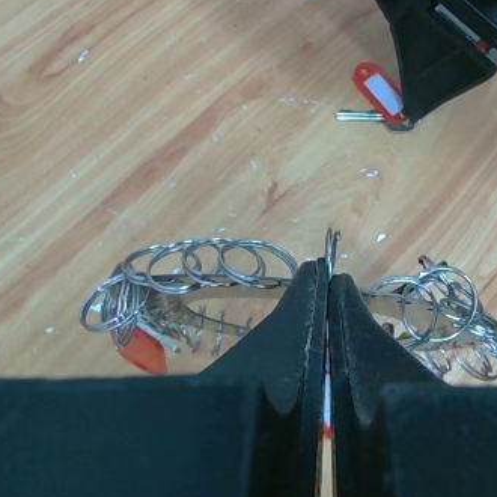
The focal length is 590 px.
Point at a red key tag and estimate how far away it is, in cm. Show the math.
Location: (372, 82)
Endpoints: (357, 67), (406, 116)
Span in pixels = √((406 − 357)² + (116 − 67)²) = 69 px
Physical span ≈ 4.6 cm
Distance from the camera = focal length × physical span / span in pixels = 590 × 4.6 / 69 = 39.3 cm
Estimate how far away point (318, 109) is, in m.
0.39
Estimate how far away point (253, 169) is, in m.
0.36
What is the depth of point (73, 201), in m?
0.34
